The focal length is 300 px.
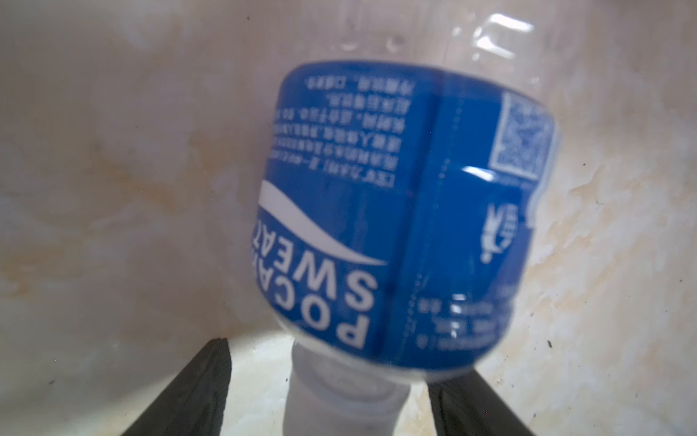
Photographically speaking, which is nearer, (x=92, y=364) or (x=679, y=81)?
(x=92, y=364)

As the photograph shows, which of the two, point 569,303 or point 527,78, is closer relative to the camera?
point 527,78

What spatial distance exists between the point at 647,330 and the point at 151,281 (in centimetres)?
30.5

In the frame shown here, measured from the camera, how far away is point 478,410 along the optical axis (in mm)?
72

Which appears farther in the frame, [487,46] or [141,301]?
[487,46]

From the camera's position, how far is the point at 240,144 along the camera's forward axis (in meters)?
0.09

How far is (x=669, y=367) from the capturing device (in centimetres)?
25.8

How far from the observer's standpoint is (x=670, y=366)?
259mm

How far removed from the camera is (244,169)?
0.09 m

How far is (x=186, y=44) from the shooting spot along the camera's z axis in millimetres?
77

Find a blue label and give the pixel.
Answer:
(402, 209)

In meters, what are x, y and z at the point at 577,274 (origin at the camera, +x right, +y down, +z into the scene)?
(0.127, 0.028, 0.182)

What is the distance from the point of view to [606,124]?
164 mm

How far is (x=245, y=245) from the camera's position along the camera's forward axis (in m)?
0.10

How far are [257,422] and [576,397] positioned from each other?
200 mm

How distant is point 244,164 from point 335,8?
5.6cm

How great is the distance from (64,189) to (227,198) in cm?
4.2

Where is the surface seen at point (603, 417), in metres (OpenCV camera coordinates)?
(0.171, 0.124, 0.231)
